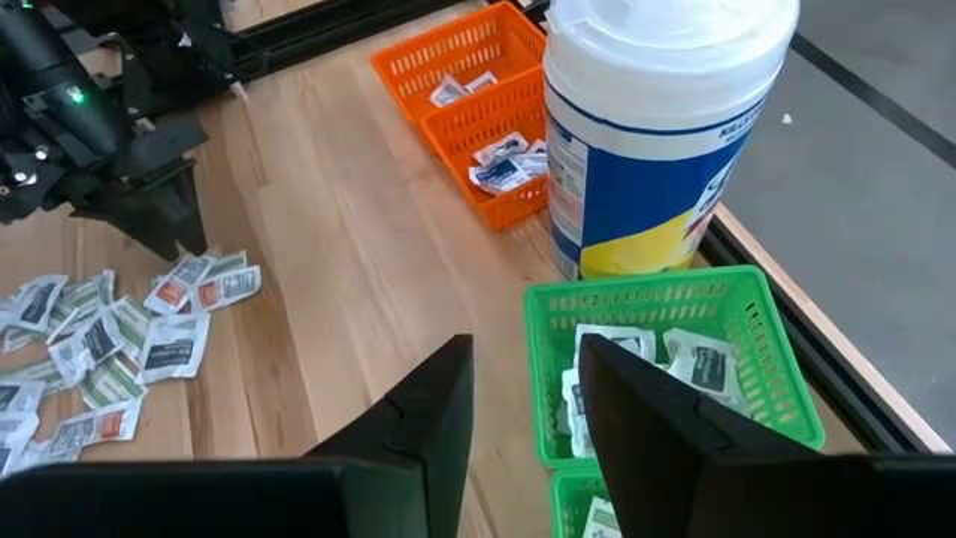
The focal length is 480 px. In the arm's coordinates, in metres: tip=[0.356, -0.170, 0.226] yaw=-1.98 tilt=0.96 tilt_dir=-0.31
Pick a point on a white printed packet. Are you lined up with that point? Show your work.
White printed packet: pixel (171, 359)
Spot straight below the gripper: (554, 486)
Offset right in the picture ≈ -0.296 m
Offset up in the picture ≈ 0.105 m
Picture right, in the arm's axes = (cos(yaw), sin(yaw)) = (cos(-1.98), sin(-1.98)) = (-0.398, -0.917)
Picture up, in the arm's axes = (-sin(yaw), cos(yaw)) = (0.917, -0.398)
Move = offset right × picture right + offset up × picture up = -0.296 × (-0.398, -0.917) + 0.105 × (0.917, -0.398) = (0.214, 0.230) m
Goal = tip + move = (0.356, -0.170) + (0.214, 0.230) = (0.570, 0.060) m
Length of the move = √(0.214² + 0.230²) = 0.314 m
Lined up (within 0.02 m)? 0.314 ≥ 0.02, so no
